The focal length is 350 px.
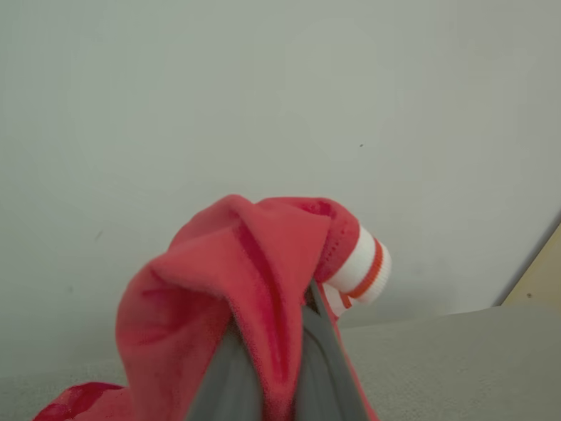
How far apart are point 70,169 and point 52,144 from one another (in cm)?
3.0

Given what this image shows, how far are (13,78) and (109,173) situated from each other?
120 mm

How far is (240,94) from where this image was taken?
1.314 feet

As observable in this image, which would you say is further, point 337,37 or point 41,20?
point 337,37

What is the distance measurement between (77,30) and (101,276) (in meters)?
0.280

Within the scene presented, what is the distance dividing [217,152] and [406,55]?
0.262m

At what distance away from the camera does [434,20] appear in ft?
1.401

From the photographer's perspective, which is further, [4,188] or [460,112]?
[460,112]

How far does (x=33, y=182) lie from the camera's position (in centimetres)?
37.1

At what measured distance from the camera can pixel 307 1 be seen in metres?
0.376

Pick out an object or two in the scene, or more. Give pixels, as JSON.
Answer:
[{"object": "white cuff", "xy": [363, 269]}]

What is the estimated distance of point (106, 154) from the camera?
0.383 m

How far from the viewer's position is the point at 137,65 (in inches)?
14.01

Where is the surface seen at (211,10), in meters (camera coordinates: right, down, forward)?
(-0.068, -0.197, 0.354)

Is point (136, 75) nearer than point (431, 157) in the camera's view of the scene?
Yes

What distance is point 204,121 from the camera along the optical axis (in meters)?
0.401

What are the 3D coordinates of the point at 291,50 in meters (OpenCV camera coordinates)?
(0.012, -0.177, 0.396)

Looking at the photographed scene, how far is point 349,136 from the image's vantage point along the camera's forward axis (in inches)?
18.42
